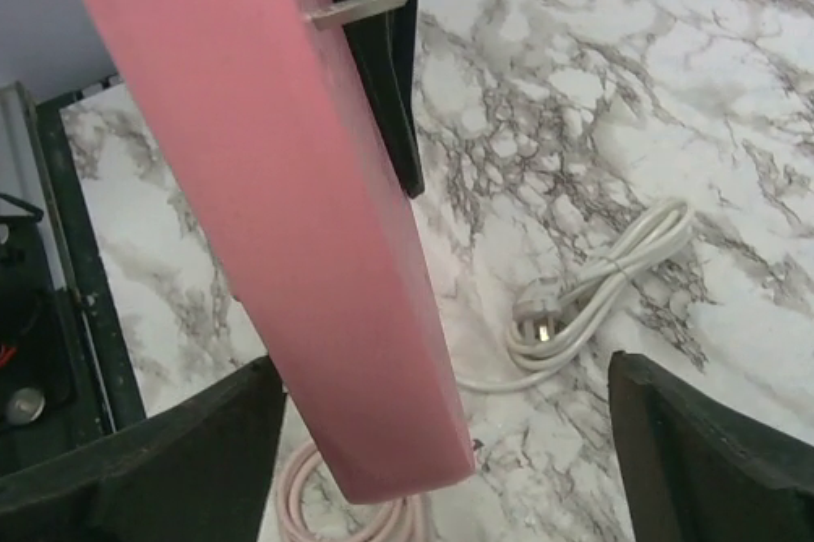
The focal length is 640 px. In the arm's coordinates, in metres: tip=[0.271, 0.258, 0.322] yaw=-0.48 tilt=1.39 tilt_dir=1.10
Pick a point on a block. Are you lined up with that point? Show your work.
Block: at (276, 169)
Going straight down, the gripper lands at: (450, 370)
Offset right in the image ≈ -0.023 m
Offset up in the image ≈ 0.013 m
Image right, in the arm's axes = (cos(yaw), sin(yaw)) = (cos(-0.48), sin(-0.48)) = (0.887, -0.462)
Image up, in the arm's axes = (-sin(yaw), cos(yaw)) = (0.462, 0.887)
Move = offset right × image right + offset up × image up = -0.023 × (0.887, -0.462) + 0.013 × (0.462, 0.887) = (-0.014, 0.022) m
New position = tip + move = (0.271, 0.258) + (-0.014, 0.022) = (0.257, 0.280) m
Distance to move = √((-0.014)² + 0.022²) = 0.026 m
Lined up (within 0.02 m)? 0.026 ≥ 0.02, so no
